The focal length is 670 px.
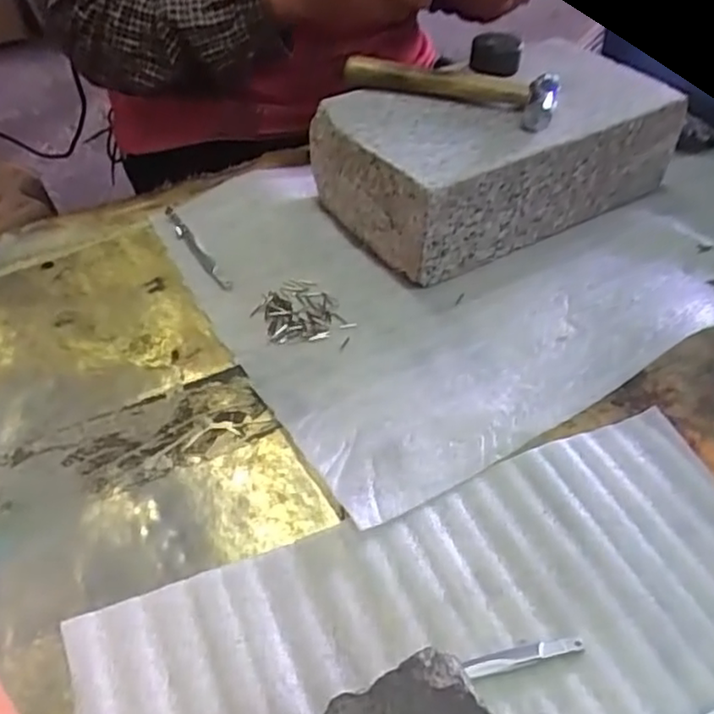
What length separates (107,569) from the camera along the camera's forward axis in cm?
31.2

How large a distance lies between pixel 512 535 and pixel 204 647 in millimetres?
151

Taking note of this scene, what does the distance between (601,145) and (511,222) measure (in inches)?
3.32

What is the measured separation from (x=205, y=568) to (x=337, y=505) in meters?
0.068

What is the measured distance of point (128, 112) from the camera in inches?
28.19

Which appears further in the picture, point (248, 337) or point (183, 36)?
point (183, 36)

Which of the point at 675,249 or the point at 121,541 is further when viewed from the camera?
the point at 675,249

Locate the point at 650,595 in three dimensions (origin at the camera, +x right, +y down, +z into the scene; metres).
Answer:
(0.132, 0.108, 0.303)

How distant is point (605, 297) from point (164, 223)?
0.320m

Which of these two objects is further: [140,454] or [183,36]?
[183,36]

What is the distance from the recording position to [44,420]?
373mm

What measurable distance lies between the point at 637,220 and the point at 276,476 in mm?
346

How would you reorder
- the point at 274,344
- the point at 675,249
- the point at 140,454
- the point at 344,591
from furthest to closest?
the point at 675,249, the point at 274,344, the point at 140,454, the point at 344,591

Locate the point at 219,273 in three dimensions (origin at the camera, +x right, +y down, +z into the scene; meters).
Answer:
(-0.094, -0.057, 0.460)

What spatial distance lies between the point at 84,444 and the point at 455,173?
265 mm

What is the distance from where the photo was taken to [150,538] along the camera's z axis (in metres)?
0.325

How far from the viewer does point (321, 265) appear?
46.5 centimetres

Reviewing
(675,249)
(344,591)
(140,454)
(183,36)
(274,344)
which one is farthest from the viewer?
(183,36)

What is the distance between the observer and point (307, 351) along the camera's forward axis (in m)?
0.410

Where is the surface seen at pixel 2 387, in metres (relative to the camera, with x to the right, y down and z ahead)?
(-0.206, 0.017, 0.390)

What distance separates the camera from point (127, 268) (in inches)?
18.47

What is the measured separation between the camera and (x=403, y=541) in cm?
32.0

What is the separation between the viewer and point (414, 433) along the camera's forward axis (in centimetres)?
36.2
